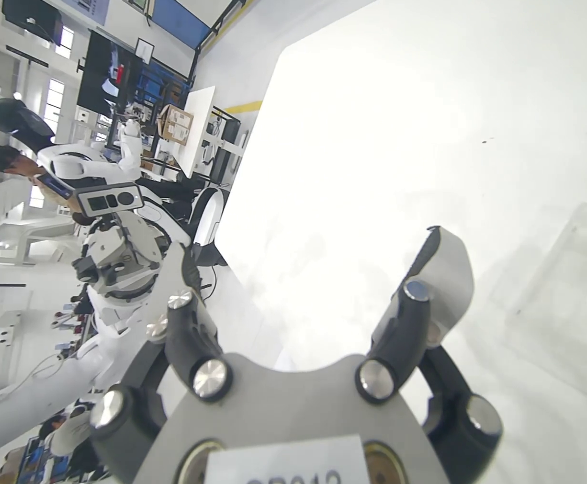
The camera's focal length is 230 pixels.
<question>Compared with the point at (234, 472), is the point at (227, 76) closer to the camera?</question>
<answer>No</answer>
<question>Work out how far the point at (234, 324) is from the camera's viewpoint. (in mm)</question>
<answer>1955 millimetres</answer>
<question>Compare the point at (184, 256) with the point at (546, 318): which one is closer to the camera?</question>
<answer>The point at (184, 256)</answer>
<question>Give the depth of the point at (527, 269) relative to the camera. (in mm)</question>
<answer>169 millimetres</answer>
<question>Distance of the point at (479, 320) from the lens in mm?</question>
<answer>187 millimetres</answer>
